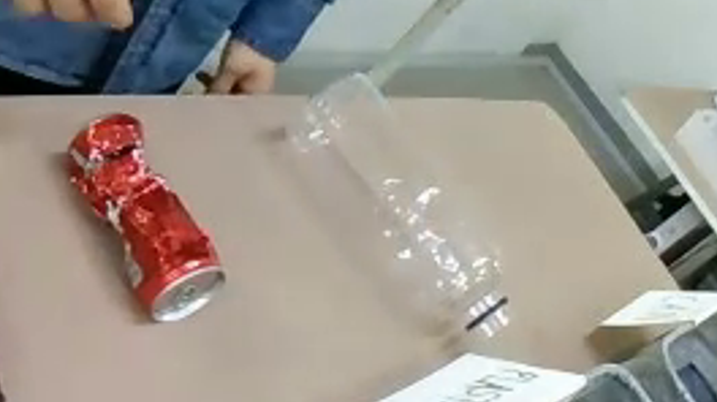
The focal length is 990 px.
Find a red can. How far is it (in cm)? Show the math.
Position in the image: (148, 207)
Opposite edges: (92, 121), (196, 312)
Span in the image = sqrt((196 - 92)**2 + (312 - 121)**2) = 217 px
Physical span ~ 13.9 cm
Distance = focal length * physical span / span in the image = 990 * 13.9 / 217 = 63.4 cm
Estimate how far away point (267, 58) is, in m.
0.83
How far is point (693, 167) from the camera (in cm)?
203.5
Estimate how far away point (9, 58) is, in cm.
70.0
